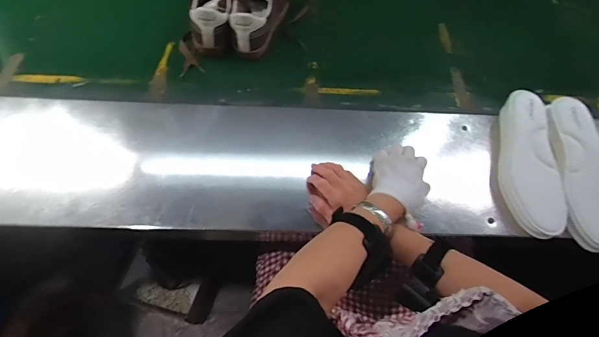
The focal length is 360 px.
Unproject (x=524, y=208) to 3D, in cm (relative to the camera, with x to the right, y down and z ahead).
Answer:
(34.8, 6.2, 56.2)

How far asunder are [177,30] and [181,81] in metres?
0.61

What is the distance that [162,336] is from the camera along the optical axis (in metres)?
1.10

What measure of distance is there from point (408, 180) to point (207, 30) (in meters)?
0.47

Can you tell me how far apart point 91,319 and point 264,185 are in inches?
33.37

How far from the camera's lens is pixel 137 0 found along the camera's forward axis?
1.15 meters

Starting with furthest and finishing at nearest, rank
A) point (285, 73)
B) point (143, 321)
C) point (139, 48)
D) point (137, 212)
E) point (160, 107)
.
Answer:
point (139, 48)
point (143, 321)
point (285, 73)
point (160, 107)
point (137, 212)

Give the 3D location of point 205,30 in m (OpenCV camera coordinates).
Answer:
(-0.181, -0.265, 0.697)

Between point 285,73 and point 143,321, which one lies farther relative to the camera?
point 143,321

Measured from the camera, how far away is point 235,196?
565 mm

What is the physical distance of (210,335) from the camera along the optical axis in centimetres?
112.0

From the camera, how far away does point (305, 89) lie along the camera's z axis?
71.5 cm

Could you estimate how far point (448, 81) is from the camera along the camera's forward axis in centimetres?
76.7

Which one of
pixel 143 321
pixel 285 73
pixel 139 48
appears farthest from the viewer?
pixel 139 48

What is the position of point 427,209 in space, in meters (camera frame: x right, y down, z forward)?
(0.199, 0.063, 0.566)

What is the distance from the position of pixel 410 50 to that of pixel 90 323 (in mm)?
1146

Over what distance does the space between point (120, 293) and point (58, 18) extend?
906 millimetres

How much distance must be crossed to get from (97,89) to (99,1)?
671 millimetres

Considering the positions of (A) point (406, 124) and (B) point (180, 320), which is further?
(B) point (180, 320)

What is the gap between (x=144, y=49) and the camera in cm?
123.1

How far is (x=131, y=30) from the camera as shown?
1200 millimetres

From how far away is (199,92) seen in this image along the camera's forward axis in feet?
2.33

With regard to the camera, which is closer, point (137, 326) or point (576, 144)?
point (576, 144)
